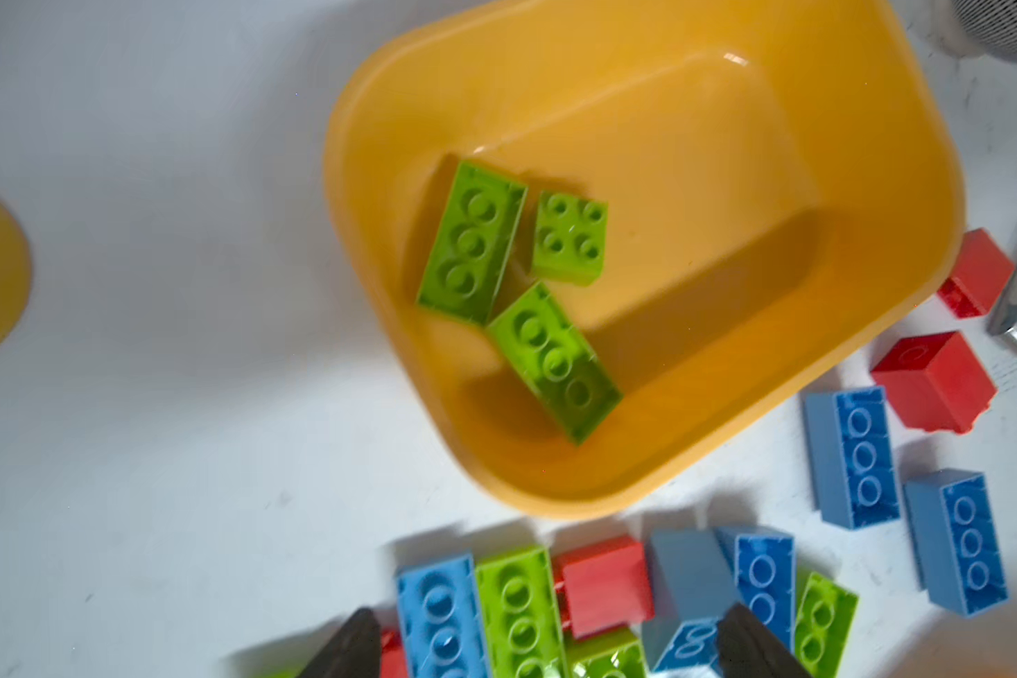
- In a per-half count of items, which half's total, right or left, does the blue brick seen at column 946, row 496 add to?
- Right.
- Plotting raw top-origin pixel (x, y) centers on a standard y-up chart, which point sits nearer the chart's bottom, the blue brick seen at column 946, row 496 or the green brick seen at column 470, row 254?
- The green brick.
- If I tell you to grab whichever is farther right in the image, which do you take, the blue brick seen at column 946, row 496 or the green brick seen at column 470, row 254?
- The blue brick.
